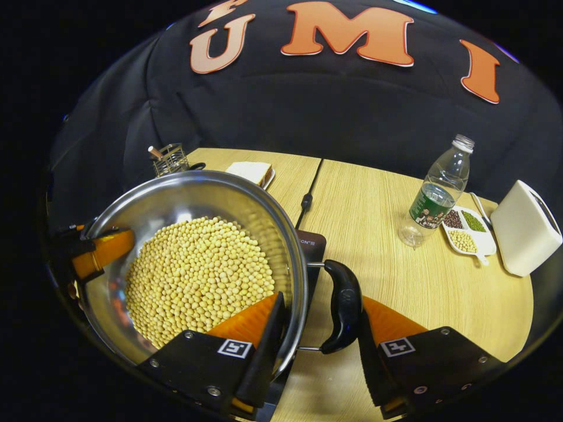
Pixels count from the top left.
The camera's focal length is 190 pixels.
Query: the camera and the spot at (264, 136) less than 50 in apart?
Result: Yes.
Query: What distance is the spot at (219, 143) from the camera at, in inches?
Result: Its depth is about 26.8 in.
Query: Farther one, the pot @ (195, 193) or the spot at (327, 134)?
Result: It would be the spot at (327, 134).
